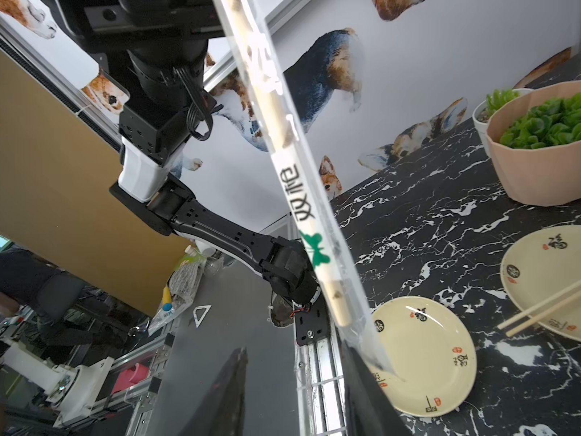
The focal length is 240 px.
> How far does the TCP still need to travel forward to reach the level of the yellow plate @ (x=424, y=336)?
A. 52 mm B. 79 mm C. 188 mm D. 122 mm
C
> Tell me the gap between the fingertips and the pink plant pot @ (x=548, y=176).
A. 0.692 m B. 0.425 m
B
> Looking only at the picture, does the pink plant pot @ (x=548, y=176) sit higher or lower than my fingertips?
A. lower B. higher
B
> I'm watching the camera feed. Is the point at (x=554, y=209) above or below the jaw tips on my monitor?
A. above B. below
A
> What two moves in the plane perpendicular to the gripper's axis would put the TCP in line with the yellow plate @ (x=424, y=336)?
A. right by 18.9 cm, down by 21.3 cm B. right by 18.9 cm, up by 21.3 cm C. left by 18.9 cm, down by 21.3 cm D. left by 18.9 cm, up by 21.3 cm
A
